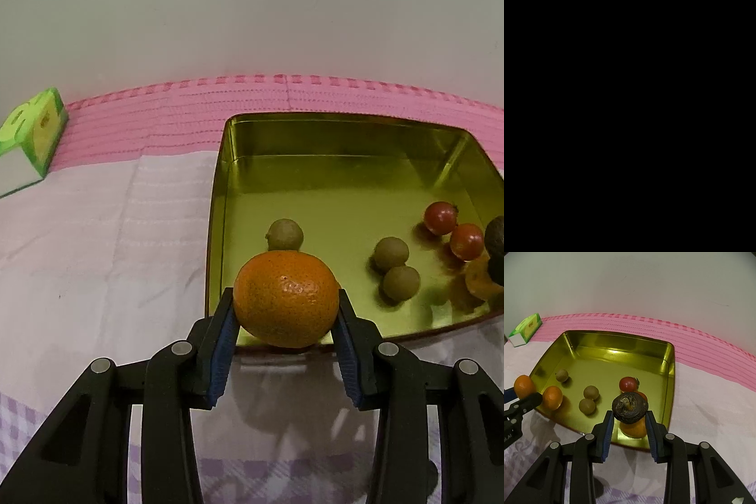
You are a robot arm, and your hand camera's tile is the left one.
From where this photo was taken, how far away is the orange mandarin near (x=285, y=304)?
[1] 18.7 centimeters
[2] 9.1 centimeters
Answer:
2
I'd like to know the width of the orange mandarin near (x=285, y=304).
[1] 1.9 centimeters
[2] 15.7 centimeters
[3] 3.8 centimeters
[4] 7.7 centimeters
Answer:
3
